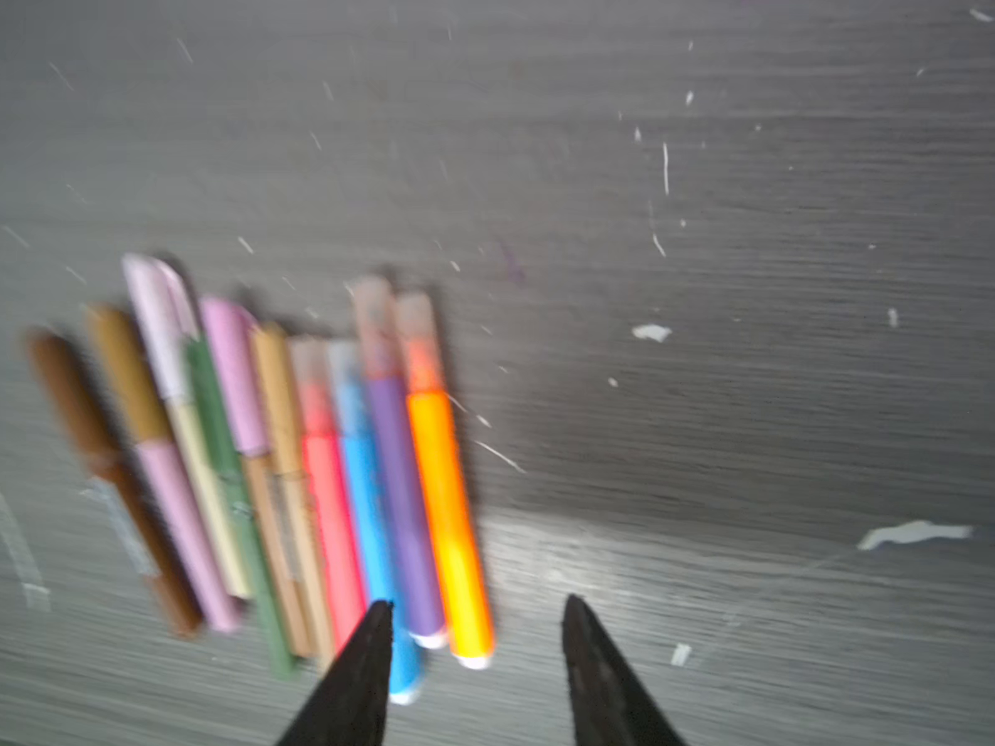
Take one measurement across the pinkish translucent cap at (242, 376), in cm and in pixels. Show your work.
Real span: about 5.8 cm
Edge pixels: (224, 300), (262, 453)
Apparent span = sqrt((262 - 224)^2 + (453 - 300)^2) = 158 px
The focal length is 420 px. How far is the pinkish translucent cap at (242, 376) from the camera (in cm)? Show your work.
Distance = focal length * real span / apparent span = 420 * 5.8 / 158 = 15.4 cm
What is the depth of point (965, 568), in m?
0.146
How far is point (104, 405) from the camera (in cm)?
18.8
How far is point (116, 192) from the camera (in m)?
0.186
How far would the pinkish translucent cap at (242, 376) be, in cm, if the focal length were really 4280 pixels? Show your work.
Distance = focal length * real span / apparent span = 4280 * 5.8 / 158 = 157.1 cm
